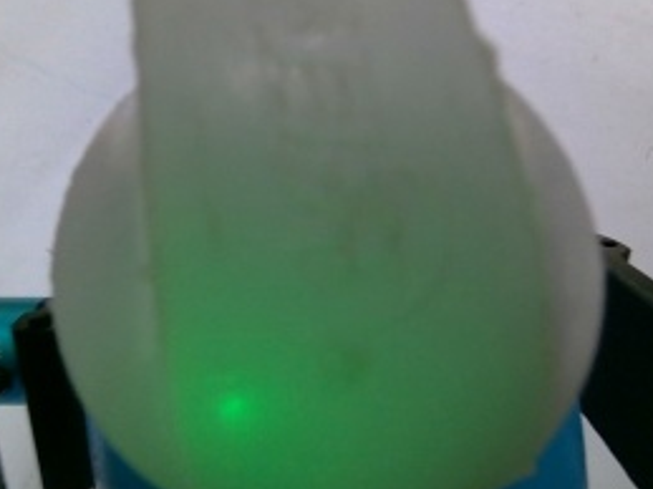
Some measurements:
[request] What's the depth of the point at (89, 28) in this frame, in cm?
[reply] Its depth is about 27.3 centimeters.
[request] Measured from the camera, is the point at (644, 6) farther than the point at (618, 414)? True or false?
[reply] True.
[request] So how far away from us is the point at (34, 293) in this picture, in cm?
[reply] I'd say 22.4 centimeters.
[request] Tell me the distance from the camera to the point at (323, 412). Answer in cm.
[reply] Roughly 7.0 centimeters.
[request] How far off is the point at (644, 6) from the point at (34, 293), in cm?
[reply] I get 32.4 centimeters.
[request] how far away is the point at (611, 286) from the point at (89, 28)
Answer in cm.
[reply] They're about 27.1 centimeters apart.
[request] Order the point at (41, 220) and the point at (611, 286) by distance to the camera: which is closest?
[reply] The nearer one is the point at (611, 286).
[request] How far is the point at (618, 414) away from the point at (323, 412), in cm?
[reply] Estimated: 5.6 centimeters.
